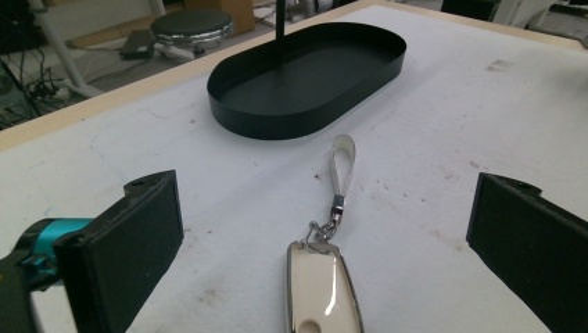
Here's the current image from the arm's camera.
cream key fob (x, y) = (322, 287)
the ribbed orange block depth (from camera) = Not in the image.
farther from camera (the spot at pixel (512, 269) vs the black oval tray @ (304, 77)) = The black oval tray @ (304, 77).
